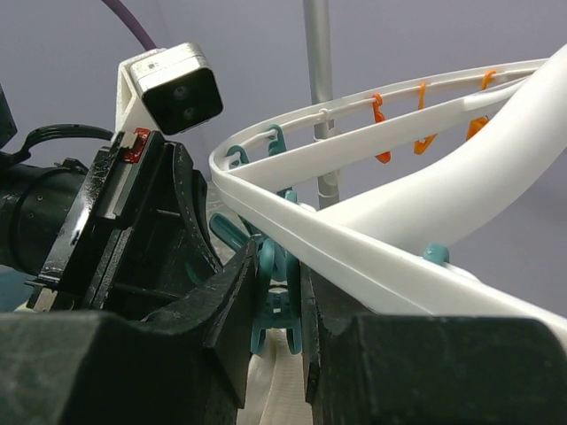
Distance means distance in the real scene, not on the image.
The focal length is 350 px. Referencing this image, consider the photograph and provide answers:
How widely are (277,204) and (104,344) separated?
95 millimetres

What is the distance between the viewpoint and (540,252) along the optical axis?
0.464 m

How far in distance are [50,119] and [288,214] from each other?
0.711 meters

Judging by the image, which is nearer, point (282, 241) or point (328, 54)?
point (282, 241)

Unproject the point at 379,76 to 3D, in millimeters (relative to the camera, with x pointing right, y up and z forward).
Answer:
(124, 187, 482)

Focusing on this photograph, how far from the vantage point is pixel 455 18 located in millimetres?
386

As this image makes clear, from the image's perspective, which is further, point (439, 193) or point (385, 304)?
point (439, 193)

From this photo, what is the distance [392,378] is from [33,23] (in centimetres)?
78.6

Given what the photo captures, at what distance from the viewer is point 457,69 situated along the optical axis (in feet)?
1.355

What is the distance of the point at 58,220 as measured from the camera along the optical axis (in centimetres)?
16.5

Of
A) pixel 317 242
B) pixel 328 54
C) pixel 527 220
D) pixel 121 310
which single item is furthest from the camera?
pixel 527 220

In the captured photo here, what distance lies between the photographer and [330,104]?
285 mm

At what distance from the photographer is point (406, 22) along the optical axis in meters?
0.421

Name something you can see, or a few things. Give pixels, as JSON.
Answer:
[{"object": "cables", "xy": [132, 19]}]

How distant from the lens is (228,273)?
106 mm

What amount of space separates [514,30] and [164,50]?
0.357 m

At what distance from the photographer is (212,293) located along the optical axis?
9.2 centimetres

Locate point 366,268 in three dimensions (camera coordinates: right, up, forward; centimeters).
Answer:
(2.0, -1.5, 9.2)
